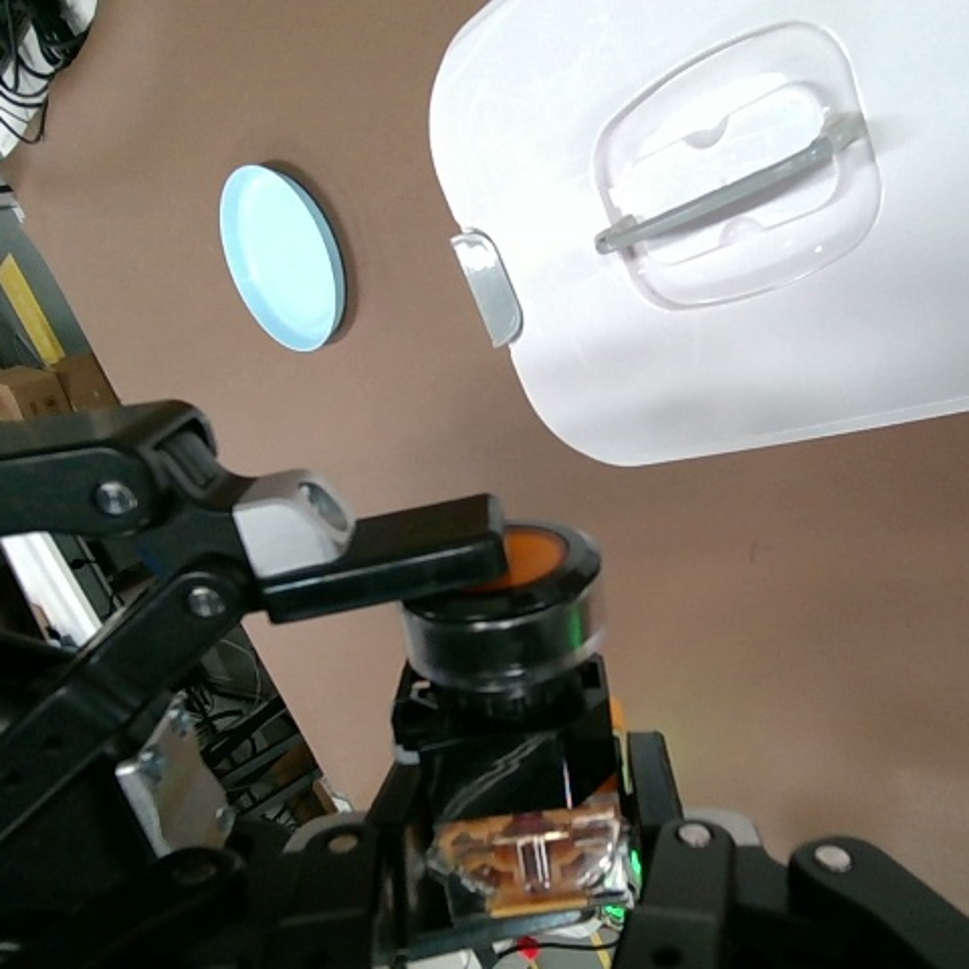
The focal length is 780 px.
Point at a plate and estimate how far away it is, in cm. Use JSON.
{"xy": [279, 241], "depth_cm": 78.8}
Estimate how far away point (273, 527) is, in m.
0.159
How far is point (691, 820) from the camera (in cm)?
11.9
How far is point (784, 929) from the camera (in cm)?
10.3
